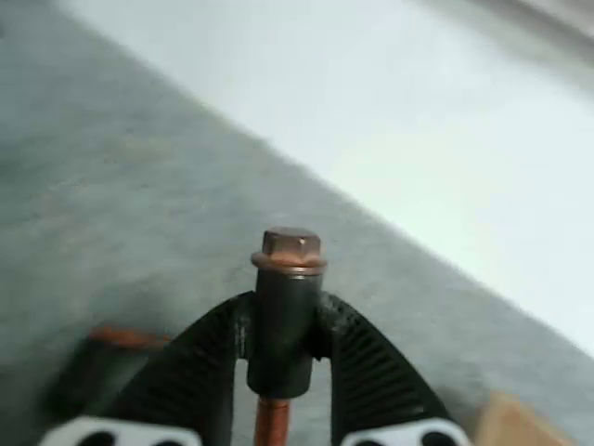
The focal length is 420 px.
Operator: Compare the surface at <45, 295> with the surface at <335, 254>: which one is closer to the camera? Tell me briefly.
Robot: The surface at <45, 295>, it seems.
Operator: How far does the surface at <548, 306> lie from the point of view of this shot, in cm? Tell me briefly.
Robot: I'd say 46.0 centimetres.
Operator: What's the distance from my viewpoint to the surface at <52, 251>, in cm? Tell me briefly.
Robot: Approximately 25.8 centimetres.
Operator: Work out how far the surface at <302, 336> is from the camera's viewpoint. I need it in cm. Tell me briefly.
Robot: It's roughly 12.0 centimetres from the lens.
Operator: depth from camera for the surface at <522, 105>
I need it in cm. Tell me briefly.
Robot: Somewhere near 39.9 centimetres.
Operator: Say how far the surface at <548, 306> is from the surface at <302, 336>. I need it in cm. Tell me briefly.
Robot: Best guess: 43.5 centimetres.
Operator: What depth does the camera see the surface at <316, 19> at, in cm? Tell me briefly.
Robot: Looks like 44.5 centimetres.
